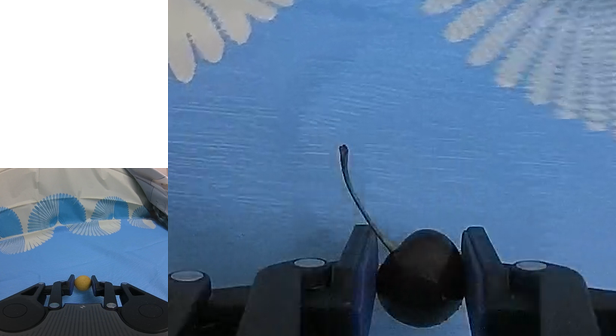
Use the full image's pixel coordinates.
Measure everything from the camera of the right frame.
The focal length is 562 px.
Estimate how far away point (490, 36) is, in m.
0.266
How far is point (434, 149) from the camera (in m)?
0.227
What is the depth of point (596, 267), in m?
0.208
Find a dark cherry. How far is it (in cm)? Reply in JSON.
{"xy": [419, 279], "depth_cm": 13.4}
